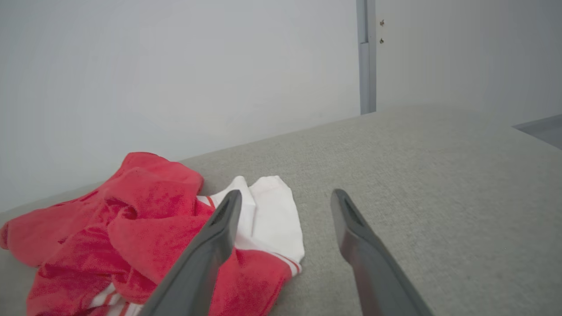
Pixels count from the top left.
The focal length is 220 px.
Operator: Out of the spot at 457,151 and the spot at 379,80, which one is the farther away?
Robot: spot at 379,80
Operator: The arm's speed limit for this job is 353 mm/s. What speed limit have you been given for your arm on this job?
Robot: 353 mm/s
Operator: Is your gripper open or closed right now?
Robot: It is open.
Operator: What's the depth to the pale wall located at 174,65? Give it in cm. Round it. Just the number.
Robot: 43
Operator: How much distance separates the camera from the spot at 204,163? Give it in cm. Round it. Just the number.
Robot: 33
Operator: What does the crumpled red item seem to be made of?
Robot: It seems to be made of soft cloth.
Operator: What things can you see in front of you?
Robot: I can see a crumpled pile of red and white fabric on a grey surface, pale panels behind it, and my two dark gripper fingers.
